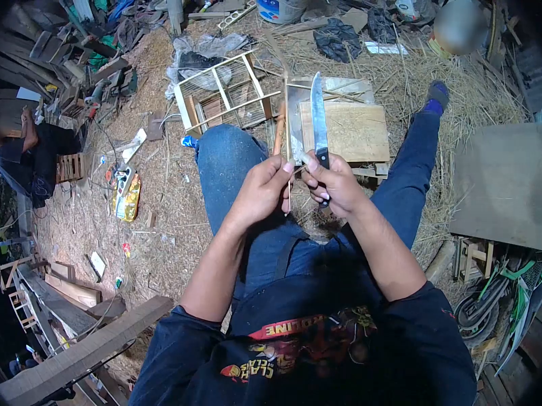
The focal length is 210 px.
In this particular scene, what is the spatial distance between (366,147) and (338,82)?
0.831ft

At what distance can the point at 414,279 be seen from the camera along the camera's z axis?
0.293m

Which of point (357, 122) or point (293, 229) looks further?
point (357, 122)

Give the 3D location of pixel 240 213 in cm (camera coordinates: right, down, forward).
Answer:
(-4.5, 1.6, 30.5)

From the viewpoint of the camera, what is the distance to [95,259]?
1074mm

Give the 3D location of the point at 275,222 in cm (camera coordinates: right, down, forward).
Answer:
(0.8, 4.0, 43.2)

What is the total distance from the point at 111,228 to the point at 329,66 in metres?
1.513

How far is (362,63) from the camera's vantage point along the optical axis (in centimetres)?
74.4

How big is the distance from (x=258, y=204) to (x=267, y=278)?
20.1 centimetres

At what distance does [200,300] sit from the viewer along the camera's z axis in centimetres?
31.5

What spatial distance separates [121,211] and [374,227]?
1251mm

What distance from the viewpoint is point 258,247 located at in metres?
0.411

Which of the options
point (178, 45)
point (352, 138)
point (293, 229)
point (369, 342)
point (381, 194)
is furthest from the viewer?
point (178, 45)

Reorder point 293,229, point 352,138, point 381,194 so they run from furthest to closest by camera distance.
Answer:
point 352,138, point 381,194, point 293,229

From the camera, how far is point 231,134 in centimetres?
36.7

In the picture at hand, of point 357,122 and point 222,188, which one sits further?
point 357,122

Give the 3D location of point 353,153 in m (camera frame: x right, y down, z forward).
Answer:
(0.252, -0.151, 0.591)

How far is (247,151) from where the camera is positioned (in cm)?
37.7

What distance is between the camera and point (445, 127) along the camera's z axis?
672 millimetres

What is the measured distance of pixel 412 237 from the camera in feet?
1.592

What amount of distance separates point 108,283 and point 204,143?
136.4cm

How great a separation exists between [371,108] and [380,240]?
46.8cm

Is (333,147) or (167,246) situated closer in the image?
(333,147)
